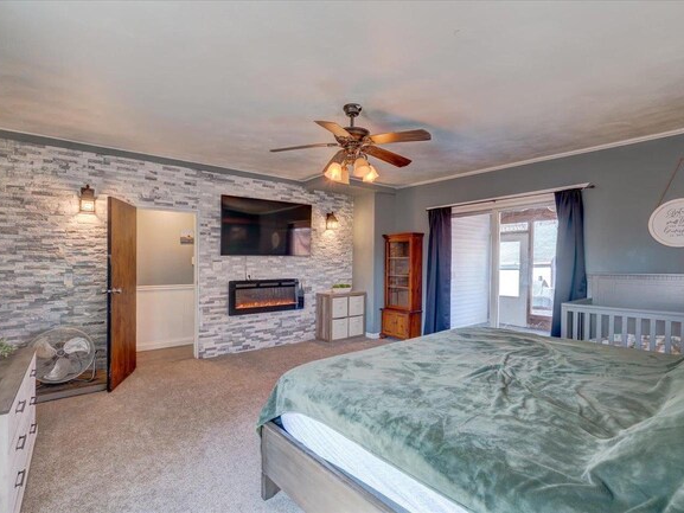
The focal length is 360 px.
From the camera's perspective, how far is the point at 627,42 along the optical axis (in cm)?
207

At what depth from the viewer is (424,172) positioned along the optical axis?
517 cm

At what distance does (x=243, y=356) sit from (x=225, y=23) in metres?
4.04

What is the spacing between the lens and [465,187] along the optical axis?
5313 millimetres

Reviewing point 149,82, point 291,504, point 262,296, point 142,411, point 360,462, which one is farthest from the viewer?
point 262,296

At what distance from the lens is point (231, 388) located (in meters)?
3.76

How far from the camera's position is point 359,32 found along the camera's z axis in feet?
6.59

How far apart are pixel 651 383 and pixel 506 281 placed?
3.45m

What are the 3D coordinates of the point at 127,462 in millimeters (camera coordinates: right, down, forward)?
(-1422, 1366, 2416)

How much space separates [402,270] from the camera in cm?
609

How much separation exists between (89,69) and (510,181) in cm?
456

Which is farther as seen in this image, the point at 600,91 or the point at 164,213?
the point at 164,213

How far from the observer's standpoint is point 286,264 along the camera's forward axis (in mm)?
5621

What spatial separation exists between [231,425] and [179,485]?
2.48ft

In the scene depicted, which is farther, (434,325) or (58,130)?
(434,325)

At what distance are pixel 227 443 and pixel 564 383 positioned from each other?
226 centimetres

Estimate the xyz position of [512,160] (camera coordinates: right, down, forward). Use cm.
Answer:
(213, -120, 455)

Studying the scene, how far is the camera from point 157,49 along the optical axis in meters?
2.18

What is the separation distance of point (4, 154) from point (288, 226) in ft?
10.7

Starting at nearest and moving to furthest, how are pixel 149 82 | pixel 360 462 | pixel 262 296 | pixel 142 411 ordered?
pixel 360 462, pixel 149 82, pixel 142 411, pixel 262 296

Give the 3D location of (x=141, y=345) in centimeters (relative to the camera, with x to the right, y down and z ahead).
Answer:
(-292, 130, 532)

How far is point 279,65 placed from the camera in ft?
7.70

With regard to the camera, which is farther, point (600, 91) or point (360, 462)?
point (600, 91)
